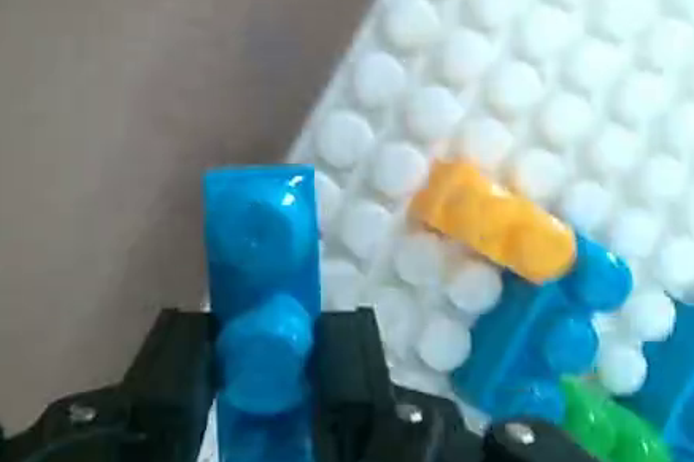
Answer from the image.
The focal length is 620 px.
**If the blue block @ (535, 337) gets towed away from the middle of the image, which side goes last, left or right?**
left

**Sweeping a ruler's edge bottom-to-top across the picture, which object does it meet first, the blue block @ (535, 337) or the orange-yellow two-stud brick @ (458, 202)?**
the blue block

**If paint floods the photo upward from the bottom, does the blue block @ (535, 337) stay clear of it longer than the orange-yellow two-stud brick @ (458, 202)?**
no

